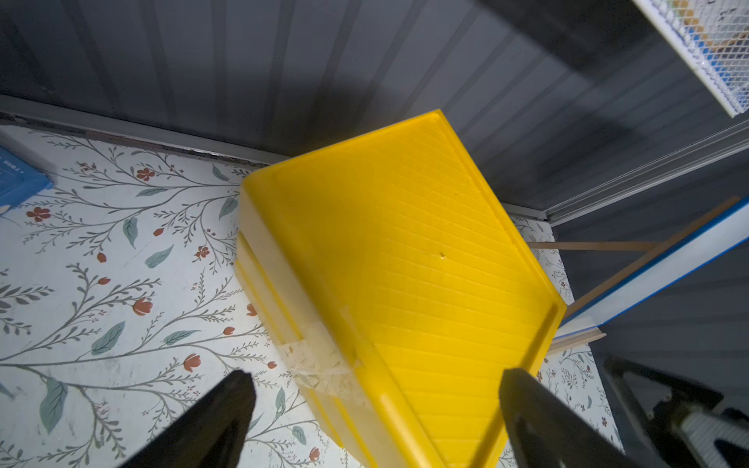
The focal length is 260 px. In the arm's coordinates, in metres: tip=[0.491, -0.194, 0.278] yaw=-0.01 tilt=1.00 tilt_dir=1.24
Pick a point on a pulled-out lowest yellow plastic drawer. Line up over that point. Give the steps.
Pulled-out lowest yellow plastic drawer: pixel (399, 288)
Where the gripper would land: (274, 375)
Error right in the picture ≈ 0.036 m
Error up in the picture ≈ 0.046 m
Picture right, in the arm's axes = (cos(yaw), sin(yaw)) = (cos(-0.01), sin(-0.01)) = (1.000, -0.010)
Picture up, in the arm's axes = (-sin(yaw), cos(yaw)) = (0.010, 1.000)
Move = error right × picture right + error up × picture up = 0.036 × (1.000, -0.010) + 0.046 × (0.010, 1.000) = (0.036, 0.046) m
Target = tip + move = (0.491, -0.194) + (0.036, 0.046) = (0.527, -0.148) m
Distance to move = √(0.036² + 0.046²) = 0.058 m
Lined up before moving (within 0.02 m)? 0.058 ≥ 0.02, so no
